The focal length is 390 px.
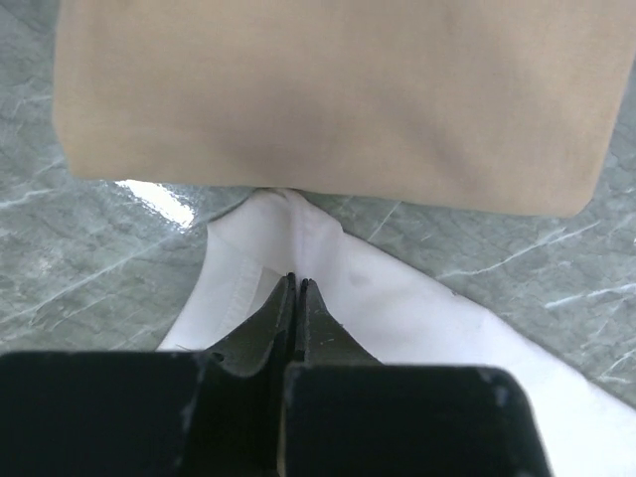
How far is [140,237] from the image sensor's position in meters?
0.181

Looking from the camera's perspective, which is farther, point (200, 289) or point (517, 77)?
point (200, 289)

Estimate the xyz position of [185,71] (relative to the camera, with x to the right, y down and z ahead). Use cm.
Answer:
(-4.5, -5.8, 13.3)

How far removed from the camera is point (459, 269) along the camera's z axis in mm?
217

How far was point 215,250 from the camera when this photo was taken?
187 mm

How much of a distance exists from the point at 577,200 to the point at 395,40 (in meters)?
0.119

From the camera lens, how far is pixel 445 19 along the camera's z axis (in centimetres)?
15.0

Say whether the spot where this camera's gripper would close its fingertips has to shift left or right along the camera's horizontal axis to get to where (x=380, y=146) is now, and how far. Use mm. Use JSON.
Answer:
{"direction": "right", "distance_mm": 32}

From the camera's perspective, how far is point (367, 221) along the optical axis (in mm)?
197

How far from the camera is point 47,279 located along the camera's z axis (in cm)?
18.1

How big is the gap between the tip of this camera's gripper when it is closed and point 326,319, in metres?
0.048

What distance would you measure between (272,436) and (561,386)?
26.4 cm

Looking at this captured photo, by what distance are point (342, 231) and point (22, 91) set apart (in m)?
0.147

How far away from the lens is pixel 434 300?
216 millimetres

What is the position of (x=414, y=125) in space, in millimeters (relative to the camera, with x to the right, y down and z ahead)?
(40, -47, 157)

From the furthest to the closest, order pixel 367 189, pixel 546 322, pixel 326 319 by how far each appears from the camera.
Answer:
pixel 546 322 → pixel 367 189 → pixel 326 319

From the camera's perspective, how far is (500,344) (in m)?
0.234

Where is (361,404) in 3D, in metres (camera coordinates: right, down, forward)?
(0.004, 0.013, 0.031)

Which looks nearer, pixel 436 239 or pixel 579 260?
pixel 436 239

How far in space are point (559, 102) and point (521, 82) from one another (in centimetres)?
2.2

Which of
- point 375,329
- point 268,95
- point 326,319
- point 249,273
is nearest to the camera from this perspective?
point 326,319

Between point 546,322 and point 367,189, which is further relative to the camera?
point 546,322

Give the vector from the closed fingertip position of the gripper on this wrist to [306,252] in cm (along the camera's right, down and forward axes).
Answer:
(0.1, -1.2, 3.9)

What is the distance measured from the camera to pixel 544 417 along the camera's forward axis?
0.260 meters

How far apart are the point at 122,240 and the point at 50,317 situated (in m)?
0.055

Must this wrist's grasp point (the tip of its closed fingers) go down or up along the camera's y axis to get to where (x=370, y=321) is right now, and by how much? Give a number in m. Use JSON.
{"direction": "down", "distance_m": 0.026}

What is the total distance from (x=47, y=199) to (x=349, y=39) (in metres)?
0.144
